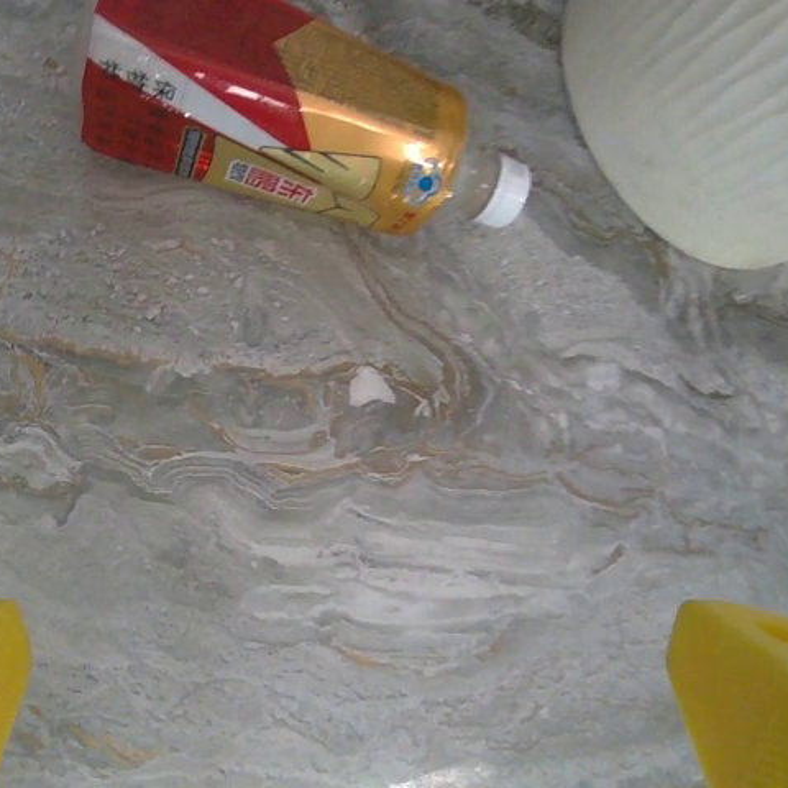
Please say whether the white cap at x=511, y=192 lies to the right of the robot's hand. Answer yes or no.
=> yes
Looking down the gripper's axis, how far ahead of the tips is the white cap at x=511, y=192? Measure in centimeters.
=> 21.7
